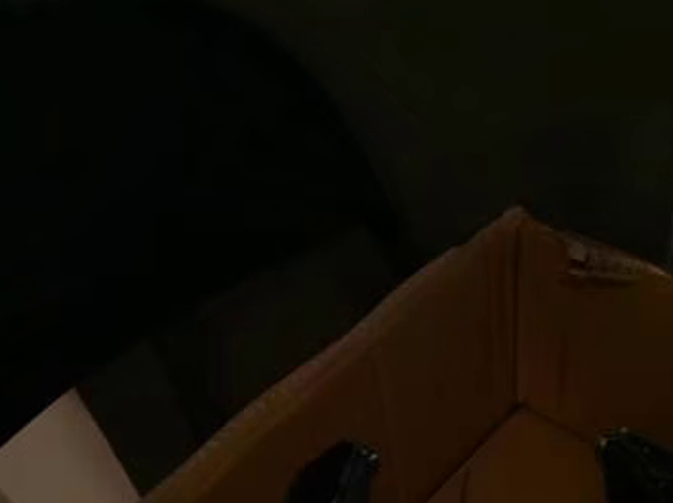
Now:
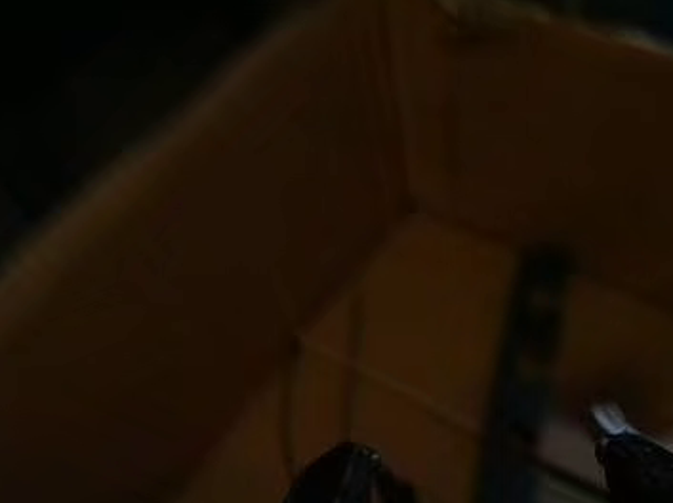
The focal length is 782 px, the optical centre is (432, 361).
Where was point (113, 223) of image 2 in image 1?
[284, 424]
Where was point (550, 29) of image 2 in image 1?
[665, 283]
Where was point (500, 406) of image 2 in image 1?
out of view
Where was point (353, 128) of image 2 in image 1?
[480, 342]
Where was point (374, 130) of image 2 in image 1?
[496, 343]
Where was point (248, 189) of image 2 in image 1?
[390, 395]
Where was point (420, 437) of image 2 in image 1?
out of view
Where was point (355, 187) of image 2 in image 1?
[474, 391]
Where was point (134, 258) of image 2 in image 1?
[293, 452]
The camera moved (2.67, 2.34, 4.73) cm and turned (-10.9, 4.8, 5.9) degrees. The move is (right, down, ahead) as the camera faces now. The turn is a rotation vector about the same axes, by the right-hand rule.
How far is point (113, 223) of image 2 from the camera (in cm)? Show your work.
Match in image 1: (284, 424)
Lens distortion: small
Without the rotation = (284, 424) rotated by (10.9, -4.8, -5.9) degrees = (214, 293)
Disparity in x = 214 - 113 = 101 px
Pixels from centre = 214 - 432 = -218 px
Depth = (focal length * move right - pixels from centre * move ahead) / disparity = (782 * 2.67 - (-218) * 4.73) / 101 = (2087.94 - (-1031.14)) / 101 = 3119.08 / 101 = 30.9 cm
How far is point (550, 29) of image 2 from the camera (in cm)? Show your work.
Match in image 1: (665, 283)
Lens distortion: small
Without the rotation = (665, 283) rotated by (10.9, -4.8, -5.9) degrees = (586, 110)
Disparity in y = 110 - 29 = 81 px
Pixels from centre = 110 - 361 = -251 px
Depth = (focal length * move down - pixels from centre * move ahead) / disparity = (782 * 2.34 - (-251) * 4.73) / 81 = (1829.88 - (-1187.23)) / 81 = 3017.11 / 81 = 37.2 cm
